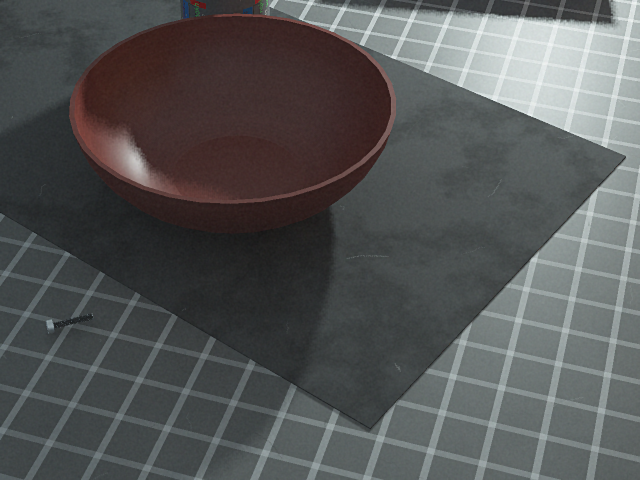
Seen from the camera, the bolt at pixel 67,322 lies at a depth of 668 millimeters.
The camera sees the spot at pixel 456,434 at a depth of 621 millimeters.
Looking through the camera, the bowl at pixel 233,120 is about 804 millimeters away.
